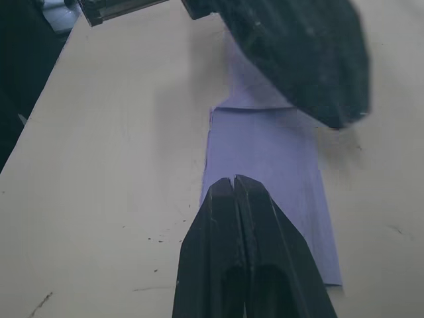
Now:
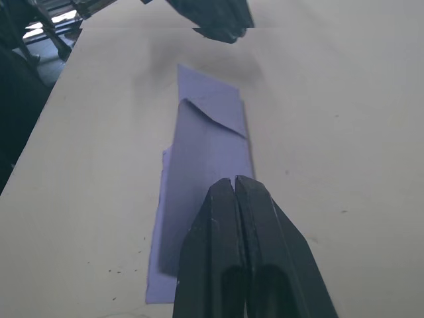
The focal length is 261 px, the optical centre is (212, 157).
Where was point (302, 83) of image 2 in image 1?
hidden
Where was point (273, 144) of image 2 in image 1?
hidden
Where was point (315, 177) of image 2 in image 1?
[366, 151]
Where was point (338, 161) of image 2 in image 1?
[394, 136]
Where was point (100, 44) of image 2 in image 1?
out of view
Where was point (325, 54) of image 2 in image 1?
[380, 15]
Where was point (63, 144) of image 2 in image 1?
[75, 93]
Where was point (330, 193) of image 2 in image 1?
[384, 171]
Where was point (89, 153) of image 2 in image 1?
[104, 104]
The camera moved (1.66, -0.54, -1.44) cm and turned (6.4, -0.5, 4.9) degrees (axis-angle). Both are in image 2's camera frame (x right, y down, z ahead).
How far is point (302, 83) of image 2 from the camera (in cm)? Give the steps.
Same point in image 1: hidden, so can't triangulate
Depth ≈ 15.6 cm
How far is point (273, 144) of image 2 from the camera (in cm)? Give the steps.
Same point in image 1: hidden, so can't triangulate
Depth ≈ 13.4 cm
